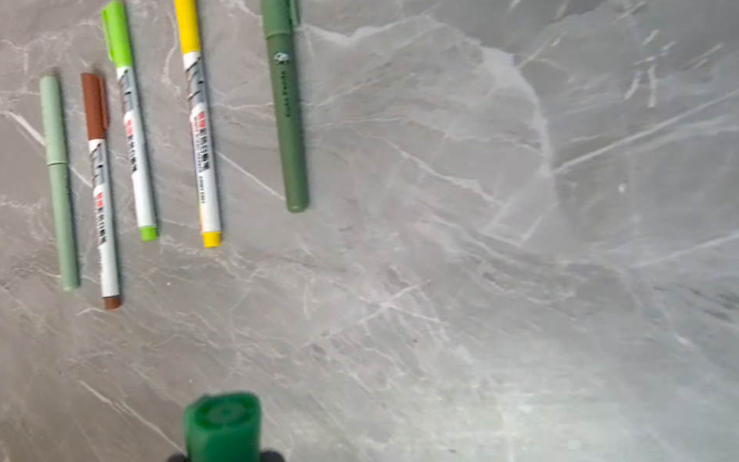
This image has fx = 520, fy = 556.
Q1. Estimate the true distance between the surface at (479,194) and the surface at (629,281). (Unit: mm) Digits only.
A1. 56

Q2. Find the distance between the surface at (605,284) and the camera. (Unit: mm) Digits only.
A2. 218

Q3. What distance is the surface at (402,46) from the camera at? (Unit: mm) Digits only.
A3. 238

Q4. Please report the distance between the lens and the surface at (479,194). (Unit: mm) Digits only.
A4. 231

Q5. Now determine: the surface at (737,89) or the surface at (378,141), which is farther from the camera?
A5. surface at (378,141)

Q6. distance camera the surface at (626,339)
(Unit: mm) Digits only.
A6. 217

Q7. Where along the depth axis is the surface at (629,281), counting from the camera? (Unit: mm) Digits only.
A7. 216

